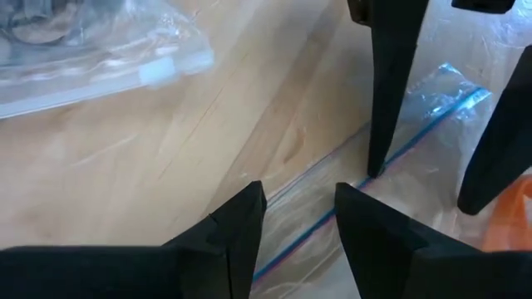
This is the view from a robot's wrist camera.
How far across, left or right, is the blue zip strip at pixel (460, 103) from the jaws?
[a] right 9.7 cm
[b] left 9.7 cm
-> [a] right 9.7 cm
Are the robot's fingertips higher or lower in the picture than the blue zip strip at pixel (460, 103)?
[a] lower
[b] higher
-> [a] lower
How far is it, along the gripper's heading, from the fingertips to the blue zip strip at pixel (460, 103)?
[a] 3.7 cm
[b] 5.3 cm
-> [b] 5.3 cm
